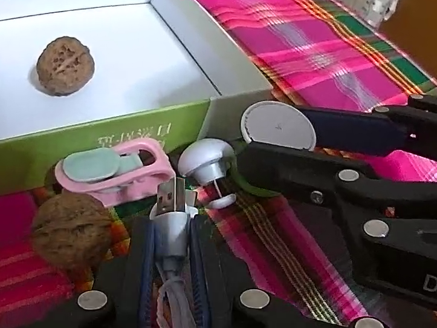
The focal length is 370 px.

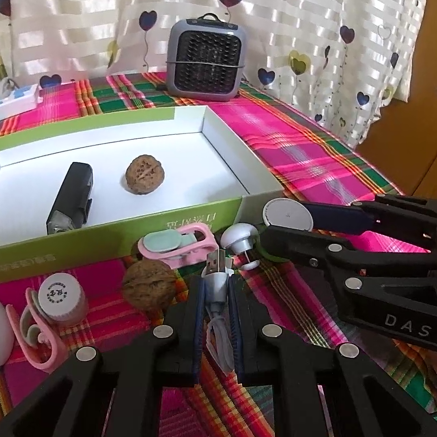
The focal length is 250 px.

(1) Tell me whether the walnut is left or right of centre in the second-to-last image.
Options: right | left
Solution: left
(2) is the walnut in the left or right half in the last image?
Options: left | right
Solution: left
